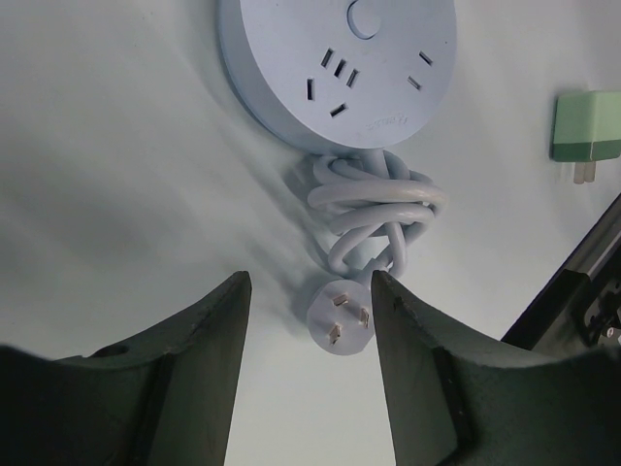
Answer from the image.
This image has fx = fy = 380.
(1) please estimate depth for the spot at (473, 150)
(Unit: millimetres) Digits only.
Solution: 228
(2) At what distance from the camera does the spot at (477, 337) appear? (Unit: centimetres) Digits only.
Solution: 8.3
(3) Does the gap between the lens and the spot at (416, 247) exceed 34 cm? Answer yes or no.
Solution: no
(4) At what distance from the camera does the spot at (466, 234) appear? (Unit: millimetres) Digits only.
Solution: 238
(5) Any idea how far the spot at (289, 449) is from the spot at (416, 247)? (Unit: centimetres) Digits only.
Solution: 13.3
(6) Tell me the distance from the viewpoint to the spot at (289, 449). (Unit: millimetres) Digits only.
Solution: 206
